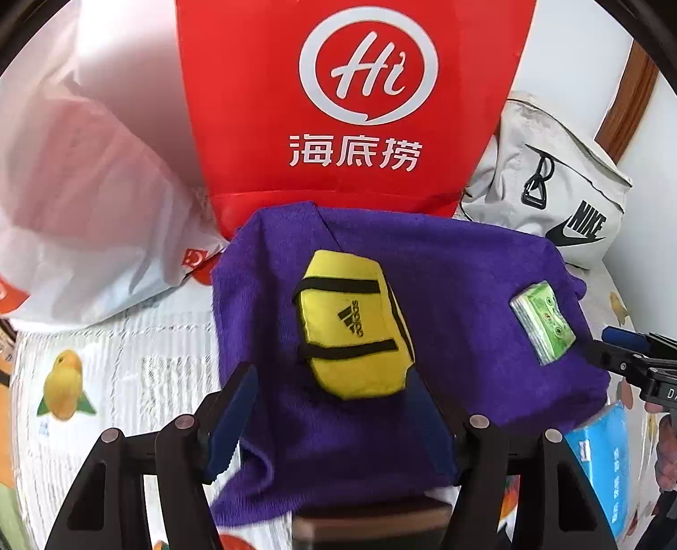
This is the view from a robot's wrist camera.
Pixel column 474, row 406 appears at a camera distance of 17.4 centimeters.
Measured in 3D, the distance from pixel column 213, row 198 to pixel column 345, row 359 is 16.0 centimeters.
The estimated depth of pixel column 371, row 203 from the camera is 22.6 centimeters.
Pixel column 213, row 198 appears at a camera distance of 20.2 centimeters.
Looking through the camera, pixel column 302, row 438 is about 15.0 centimeters away.
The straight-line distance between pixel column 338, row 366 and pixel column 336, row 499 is 7.7 centimeters.
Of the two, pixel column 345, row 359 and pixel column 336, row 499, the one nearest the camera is pixel column 336, row 499.
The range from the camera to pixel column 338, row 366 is 15.6 centimeters.
